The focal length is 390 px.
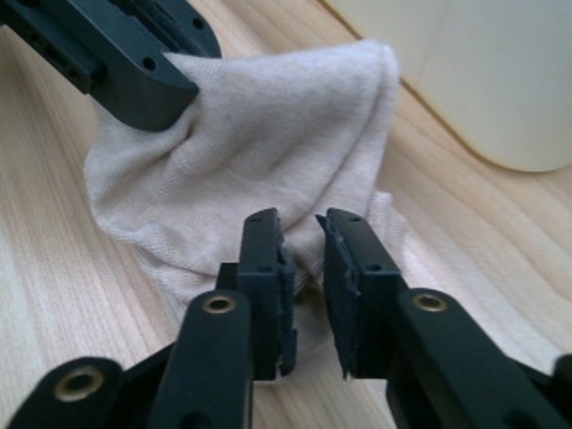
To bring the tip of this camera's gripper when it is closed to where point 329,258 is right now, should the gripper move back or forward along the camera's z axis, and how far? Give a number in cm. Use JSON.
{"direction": "back", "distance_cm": 2.6}

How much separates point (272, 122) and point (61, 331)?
8.9 cm

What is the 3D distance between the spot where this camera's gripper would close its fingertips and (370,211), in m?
0.02

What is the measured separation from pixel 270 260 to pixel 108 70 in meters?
0.06

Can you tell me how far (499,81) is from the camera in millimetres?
123

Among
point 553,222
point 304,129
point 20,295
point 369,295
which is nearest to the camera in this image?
point 369,295

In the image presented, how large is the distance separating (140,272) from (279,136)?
6.7cm

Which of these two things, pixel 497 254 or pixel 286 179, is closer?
pixel 286 179

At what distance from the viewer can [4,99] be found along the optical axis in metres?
0.15

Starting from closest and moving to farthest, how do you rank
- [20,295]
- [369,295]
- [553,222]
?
[369,295], [20,295], [553,222]

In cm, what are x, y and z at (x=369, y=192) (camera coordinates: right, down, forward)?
(2.3, -0.6, 10.7)

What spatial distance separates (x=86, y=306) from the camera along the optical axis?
0.12 m

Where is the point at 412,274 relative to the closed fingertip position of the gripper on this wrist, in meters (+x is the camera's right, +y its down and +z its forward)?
(0.036, 0.011, 0.013)

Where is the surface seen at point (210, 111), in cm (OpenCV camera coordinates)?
(-1.6, -2.2, 8.3)

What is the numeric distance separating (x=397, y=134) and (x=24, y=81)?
158 mm

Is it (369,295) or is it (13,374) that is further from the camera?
(13,374)

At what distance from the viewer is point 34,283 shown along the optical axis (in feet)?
0.39

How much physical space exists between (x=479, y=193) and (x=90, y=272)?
0.14m

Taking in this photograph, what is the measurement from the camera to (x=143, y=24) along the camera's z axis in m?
0.09

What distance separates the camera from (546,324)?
0.12 m

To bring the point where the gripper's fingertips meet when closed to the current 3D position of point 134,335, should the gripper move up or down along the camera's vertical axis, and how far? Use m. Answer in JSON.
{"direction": "down", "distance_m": 0.028}

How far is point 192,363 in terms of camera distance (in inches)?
1.99

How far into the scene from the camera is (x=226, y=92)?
3.22 inches

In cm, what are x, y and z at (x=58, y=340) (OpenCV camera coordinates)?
(-6.8, 3.8, 11.2)

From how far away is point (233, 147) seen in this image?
9.0 centimetres

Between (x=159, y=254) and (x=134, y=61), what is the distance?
4.7cm

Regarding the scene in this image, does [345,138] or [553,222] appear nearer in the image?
[345,138]
